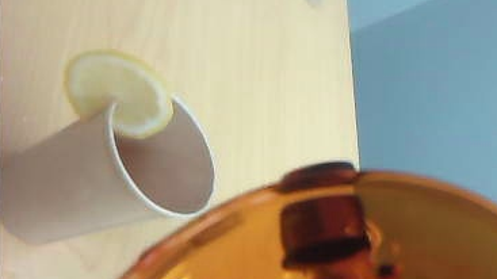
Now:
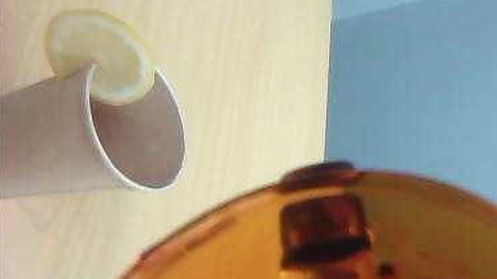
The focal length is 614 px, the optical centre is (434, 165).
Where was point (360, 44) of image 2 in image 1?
[383, 49]
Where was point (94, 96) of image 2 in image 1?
[118, 133]
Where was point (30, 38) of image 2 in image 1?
[56, 86]
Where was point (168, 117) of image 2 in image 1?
[194, 143]
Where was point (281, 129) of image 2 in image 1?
[311, 142]
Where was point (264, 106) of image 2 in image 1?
[292, 122]
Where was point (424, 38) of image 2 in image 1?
[445, 34]
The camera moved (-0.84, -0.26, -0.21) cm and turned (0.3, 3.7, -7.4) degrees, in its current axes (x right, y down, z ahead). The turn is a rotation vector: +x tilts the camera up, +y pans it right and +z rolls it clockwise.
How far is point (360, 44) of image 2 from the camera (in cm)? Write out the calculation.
Match in image 1: (383, 49)
Lens distortion: small
Without the rotation = (383, 49) rotated by (-0.3, -3.7, 7.4) degrees = (358, 43)
Disparity in x = 358 - 360 = -2 px, too small to triangulate
Estimated depth ~ 253.8 cm
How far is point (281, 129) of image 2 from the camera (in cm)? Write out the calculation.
Match in image 1: (311, 142)
Lens distortion: small
Without the rotation = (311, 142) rotated by (-0.3, -3.7, 7.4) degrees = (273, 126)
Disparity in x = 273 - 281 = -8 px, too small to triangulate
Estimated depth ~ 69.8 cm
